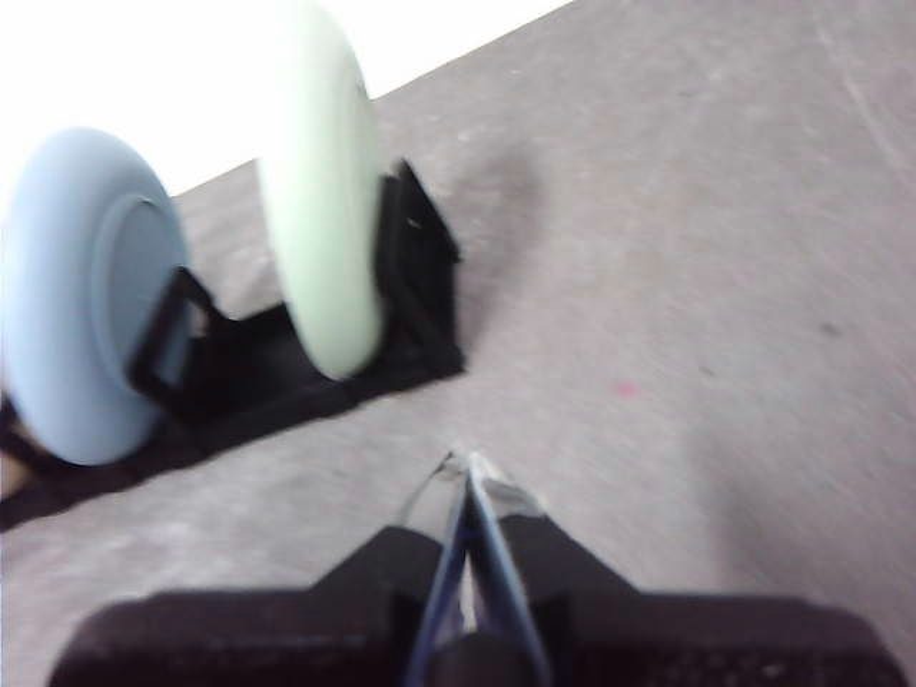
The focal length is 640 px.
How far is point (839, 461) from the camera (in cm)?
23.9
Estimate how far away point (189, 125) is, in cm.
74.0
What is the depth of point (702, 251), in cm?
34.2
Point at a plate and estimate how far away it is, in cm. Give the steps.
Position in the image: (93, 244)
Opposite edges: (56, 453), (115, 138)
Size in pixels = √((115 − 56)² + (453 − 138)²) = 320 px
Actual size ≈ 17.6 cm
Distance = focal length × actual size / size in pixels = 640 × 17.6 / 320 = 35.2 cm
